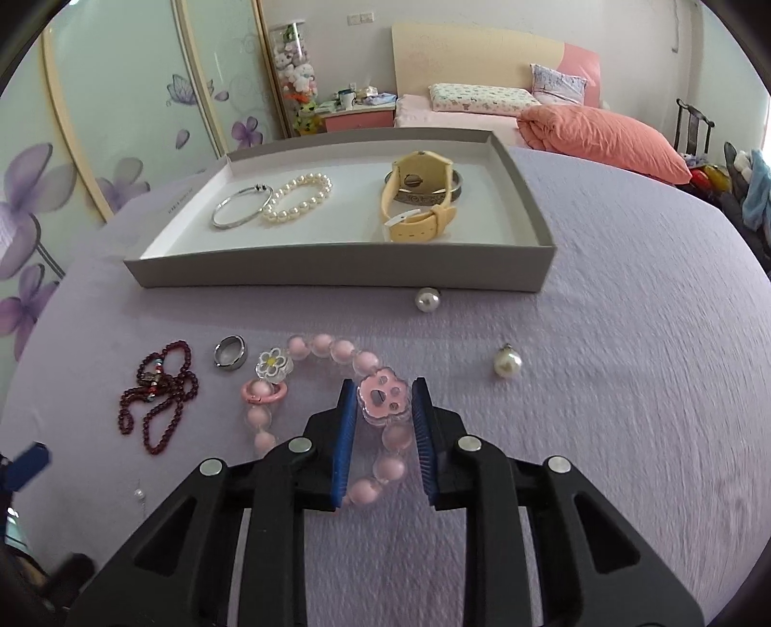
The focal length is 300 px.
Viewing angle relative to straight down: 38 deg
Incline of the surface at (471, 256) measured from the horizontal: 89 deg
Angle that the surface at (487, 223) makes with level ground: 0 deg
